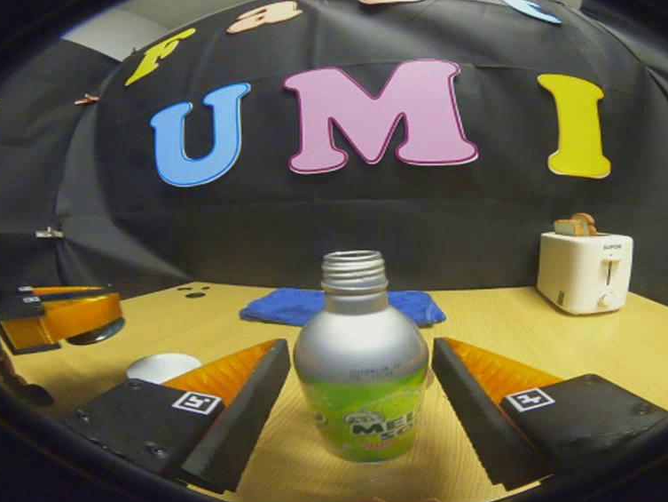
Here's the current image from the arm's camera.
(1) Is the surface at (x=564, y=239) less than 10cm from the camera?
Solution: no
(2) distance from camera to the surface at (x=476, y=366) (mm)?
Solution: 99mm
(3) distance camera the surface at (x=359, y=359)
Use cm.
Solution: 10.4cm
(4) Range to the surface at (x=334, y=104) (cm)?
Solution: 45.8cm
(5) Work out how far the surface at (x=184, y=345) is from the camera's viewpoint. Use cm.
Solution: 35.2cm
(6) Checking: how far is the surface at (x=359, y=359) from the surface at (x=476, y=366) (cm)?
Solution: 5.6cm
